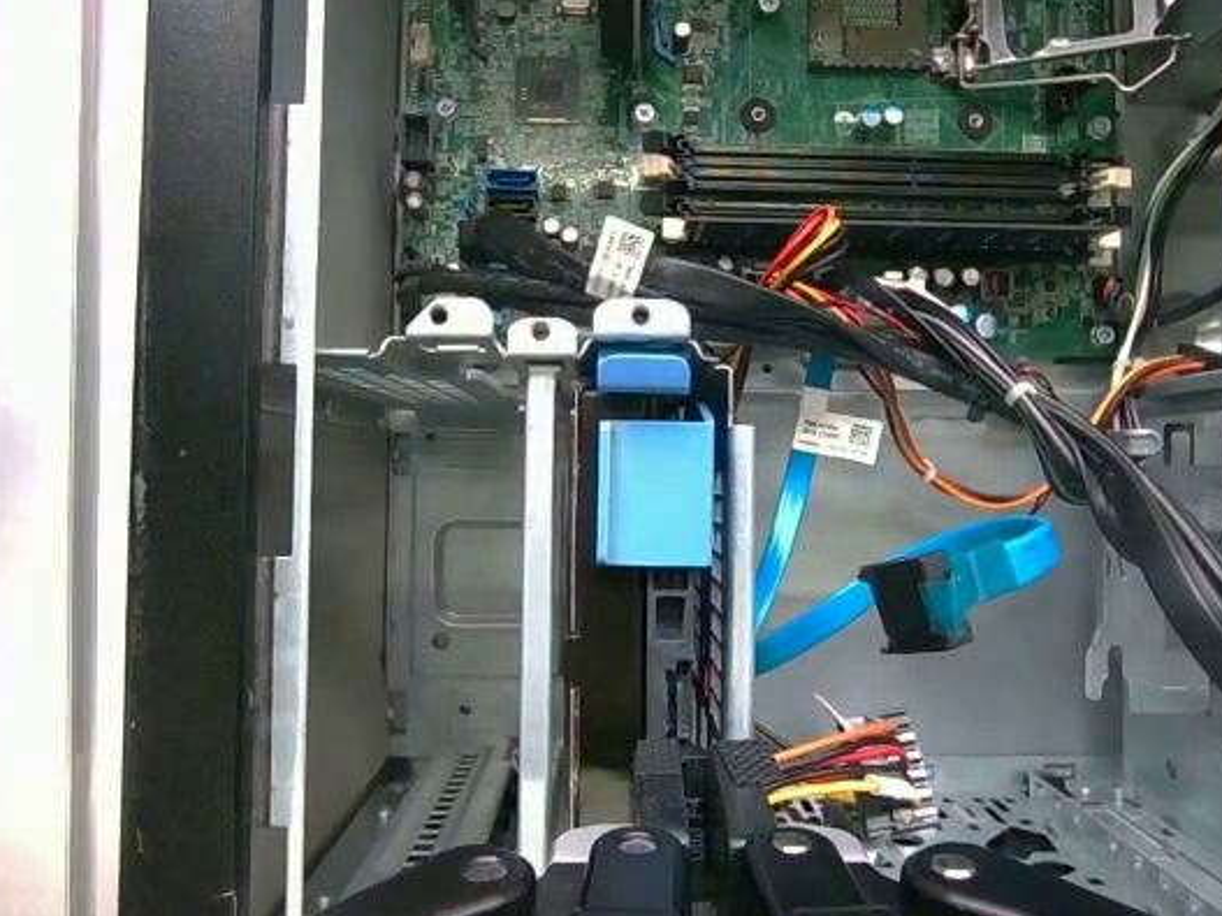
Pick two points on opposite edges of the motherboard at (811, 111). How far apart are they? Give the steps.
Actual span ≈ 24.4 cm
Endpoints: (399, 111), (1116, 111)
Span in the image = 1116 - 399 = 717 px
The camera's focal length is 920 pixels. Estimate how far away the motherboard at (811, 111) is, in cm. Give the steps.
Depth = focal length * actual span / span in the image = 920 * 24.4 / 717 = 31.3 cm
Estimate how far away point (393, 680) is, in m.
0.311
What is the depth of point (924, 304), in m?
0.266
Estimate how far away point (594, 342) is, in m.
0.167
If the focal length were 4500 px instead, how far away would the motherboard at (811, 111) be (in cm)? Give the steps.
Depth = focal length * actual span / span in the image = 4500 * 24.4 / 717 = 153.1 cm
